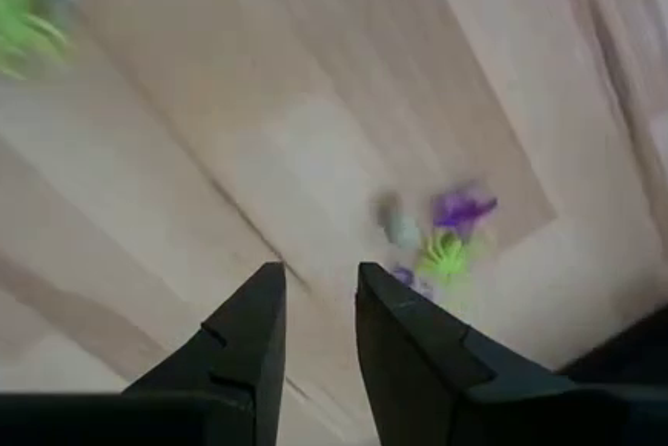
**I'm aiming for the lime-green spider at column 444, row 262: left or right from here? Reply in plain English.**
The lateral correction needed for the lime-green spider at column 444, row 262 is to the right.

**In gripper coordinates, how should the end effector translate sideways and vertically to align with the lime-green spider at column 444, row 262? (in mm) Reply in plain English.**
The alignment correction needed for the lime-green spider at column 444, row 262 in the gripper's frame is 53mm to the right and 34mm down.

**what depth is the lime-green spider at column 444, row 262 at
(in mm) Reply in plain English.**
The lime-green spider at column 444, row 262 has a depth from the camera of 197mm.

